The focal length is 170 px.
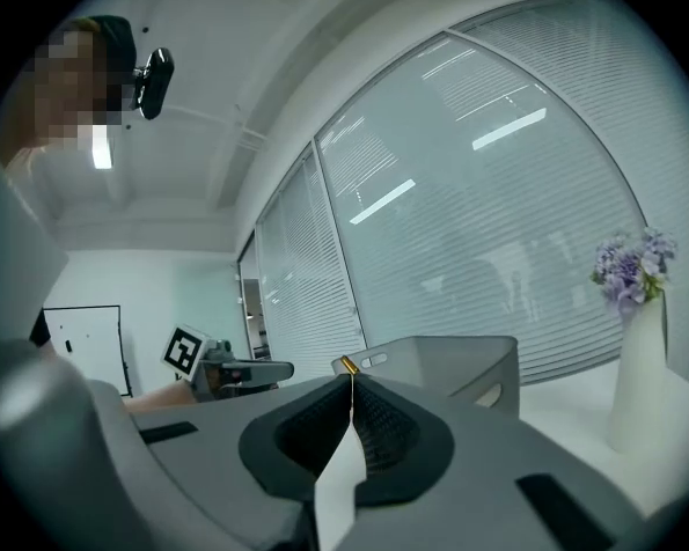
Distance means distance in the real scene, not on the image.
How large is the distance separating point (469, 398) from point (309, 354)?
1069 millimetres

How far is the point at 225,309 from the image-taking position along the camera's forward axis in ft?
7.375

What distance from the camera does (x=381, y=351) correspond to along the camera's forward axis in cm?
47.7

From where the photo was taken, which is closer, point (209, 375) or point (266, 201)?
point (209, 375)

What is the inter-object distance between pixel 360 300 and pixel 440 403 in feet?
2.328

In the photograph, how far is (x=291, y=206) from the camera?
129.1 centimetres

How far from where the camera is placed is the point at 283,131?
1490 millimetres

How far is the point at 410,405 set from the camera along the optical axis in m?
0.067

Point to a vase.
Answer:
(637, 367)

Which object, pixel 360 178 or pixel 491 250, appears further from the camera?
pixel 360 178

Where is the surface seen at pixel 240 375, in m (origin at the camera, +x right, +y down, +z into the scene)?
(-0.146, 0.137, 0.203)

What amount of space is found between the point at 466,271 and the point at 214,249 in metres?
3.177

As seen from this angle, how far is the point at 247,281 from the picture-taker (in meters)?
2.467

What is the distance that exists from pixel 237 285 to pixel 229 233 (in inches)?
36.81

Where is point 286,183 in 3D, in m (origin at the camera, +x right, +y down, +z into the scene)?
(-0.502, -0.794, 1.394)

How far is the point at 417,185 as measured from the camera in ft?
1.933

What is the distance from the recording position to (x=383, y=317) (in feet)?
2.246

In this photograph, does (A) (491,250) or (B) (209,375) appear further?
(A) (491,250)
